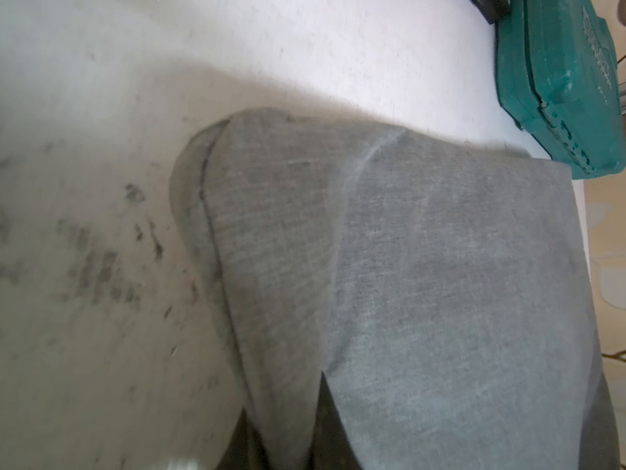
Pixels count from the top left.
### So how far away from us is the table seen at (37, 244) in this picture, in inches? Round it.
roughly 3in

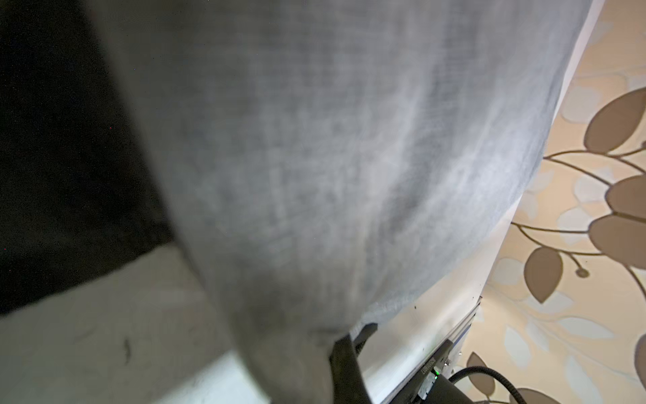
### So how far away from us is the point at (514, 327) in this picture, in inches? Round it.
roughly 20in

